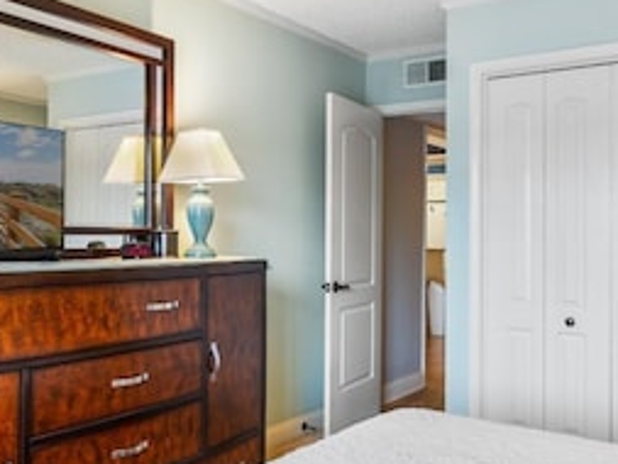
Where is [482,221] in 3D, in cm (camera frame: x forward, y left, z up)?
(361, -92, 6)

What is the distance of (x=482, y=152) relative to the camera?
11.9 ft

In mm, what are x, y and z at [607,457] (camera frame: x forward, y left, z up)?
(1805, -791, -599)

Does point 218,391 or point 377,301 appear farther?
point 377,301

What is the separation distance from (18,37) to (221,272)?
3.93 ft

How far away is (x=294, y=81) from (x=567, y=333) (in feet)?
7.07

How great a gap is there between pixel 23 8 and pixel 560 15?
2.51m

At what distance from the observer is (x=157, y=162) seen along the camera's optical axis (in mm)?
3243

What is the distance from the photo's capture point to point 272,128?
4.05 m

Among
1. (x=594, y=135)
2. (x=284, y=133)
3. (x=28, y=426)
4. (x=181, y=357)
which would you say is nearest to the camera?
(x=28, y=426)

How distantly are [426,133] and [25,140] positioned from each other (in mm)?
3940

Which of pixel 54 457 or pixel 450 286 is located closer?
pixel 54 457

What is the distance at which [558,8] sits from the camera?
3457mm

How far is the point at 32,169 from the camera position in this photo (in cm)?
239

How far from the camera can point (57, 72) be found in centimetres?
280

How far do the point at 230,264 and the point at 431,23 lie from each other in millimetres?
2158

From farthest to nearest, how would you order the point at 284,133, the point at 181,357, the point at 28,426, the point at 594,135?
the point at 284,133
the point at 594,135
the point at 181,357
the point at 28,426

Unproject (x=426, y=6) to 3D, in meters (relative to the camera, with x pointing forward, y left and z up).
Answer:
(3.82, -0.66, 1.26)

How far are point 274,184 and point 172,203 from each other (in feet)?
2.84

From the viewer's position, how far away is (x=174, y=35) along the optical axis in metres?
3.39

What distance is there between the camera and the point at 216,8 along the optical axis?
3.64 metres

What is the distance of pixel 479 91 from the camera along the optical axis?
365 centimetres

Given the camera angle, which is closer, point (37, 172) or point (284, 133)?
point (37, 172)
